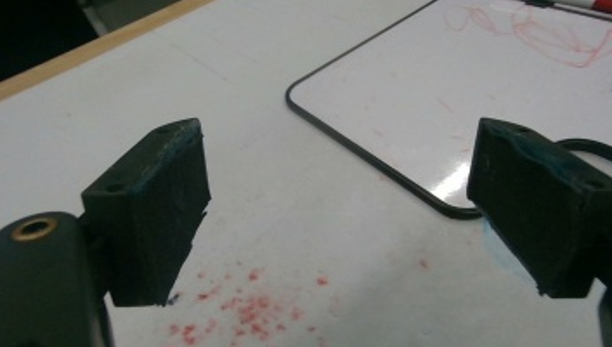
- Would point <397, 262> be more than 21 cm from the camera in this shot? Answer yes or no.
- no
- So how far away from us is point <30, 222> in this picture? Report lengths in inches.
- 2.8 in
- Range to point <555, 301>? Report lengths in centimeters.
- 14.4 cm
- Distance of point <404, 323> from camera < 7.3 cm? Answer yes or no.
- no
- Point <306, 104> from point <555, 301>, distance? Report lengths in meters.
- 0.176 m
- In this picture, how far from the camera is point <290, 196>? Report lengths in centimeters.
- 20.6 cm
